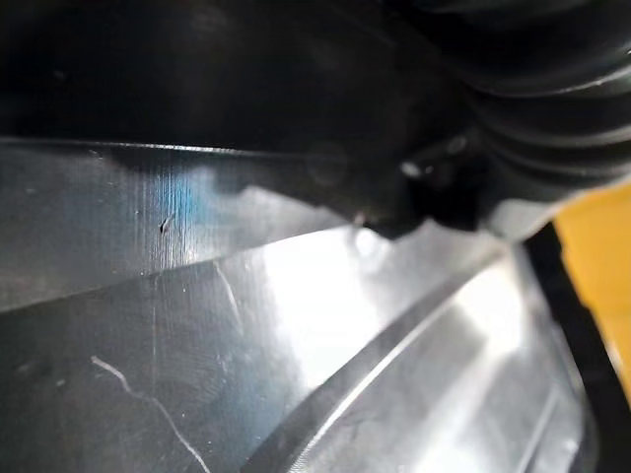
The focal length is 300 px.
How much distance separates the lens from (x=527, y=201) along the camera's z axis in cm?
7.8

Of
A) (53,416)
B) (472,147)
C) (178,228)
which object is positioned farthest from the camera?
(472,147)

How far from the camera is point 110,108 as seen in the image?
69 mm

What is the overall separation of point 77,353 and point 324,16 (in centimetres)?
8.8

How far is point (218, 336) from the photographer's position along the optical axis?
0.079 m

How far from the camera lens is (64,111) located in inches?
2.57

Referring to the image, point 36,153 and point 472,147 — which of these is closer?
point 36,153

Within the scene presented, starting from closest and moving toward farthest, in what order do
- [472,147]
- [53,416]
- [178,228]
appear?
[53,416], [178,228], [472,147]

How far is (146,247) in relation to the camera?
0.075 meters

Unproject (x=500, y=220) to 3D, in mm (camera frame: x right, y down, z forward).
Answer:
(56, -8, 95)

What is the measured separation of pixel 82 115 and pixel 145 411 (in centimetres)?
6.8

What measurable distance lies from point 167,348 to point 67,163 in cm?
4.9

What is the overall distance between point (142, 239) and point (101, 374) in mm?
31

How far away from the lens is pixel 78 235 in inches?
2.66

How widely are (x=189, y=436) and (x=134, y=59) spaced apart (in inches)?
3.35

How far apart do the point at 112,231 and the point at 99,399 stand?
1.47 inches

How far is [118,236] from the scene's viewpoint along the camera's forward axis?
7.2 cm

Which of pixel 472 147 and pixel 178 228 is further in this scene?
pixel 472 147

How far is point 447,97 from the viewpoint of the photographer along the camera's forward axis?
0.091 m

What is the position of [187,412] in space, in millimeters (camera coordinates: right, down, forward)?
(-33, 40, 72)

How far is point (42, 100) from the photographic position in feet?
0.203

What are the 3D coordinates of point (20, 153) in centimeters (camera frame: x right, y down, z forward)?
(-6.6, -2.0, 6.4)
